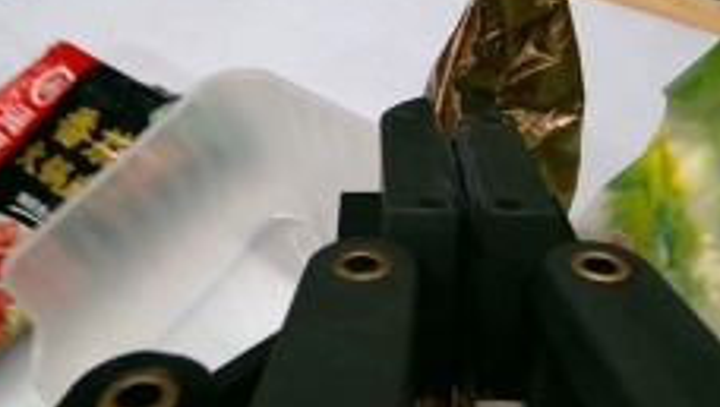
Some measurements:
**Question:** Please tell me the depth of point (595, 1) as seen from the camera.
A: 6 inches
B: 10 inches
C: 16 inches
**Answer:** C: 16 inches

**Question:** What's the range from the camera to point (238, 351)?
A: 18 inches
B: 12 inches
**Answer:** B: 12 inches

**Question:** Need depth of point (601, 7) from the camera.
A: 8 inches
B: 4 inches
C: 16 inches
D: 2 inches
**Answer:** C: 16 inches

**Question:** Which lies at a shorter distance from the camera: point (500, 184) or point (579, 23)?
A: point (500, 184)
B: point (579, 23)
**Answer:** A: point (500, 184)

**Question:** So how far away from us is point (112, 108) in this picture?
A: 15 inches
B: 24 inches
**Answer:** A: 15 inches

